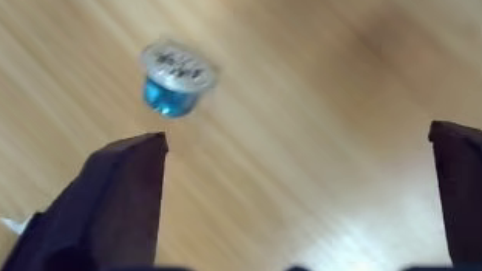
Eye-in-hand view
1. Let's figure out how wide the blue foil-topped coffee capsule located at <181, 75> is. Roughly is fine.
4 centimetres.
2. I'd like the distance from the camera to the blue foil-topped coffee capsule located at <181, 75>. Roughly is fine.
22 centimetres.
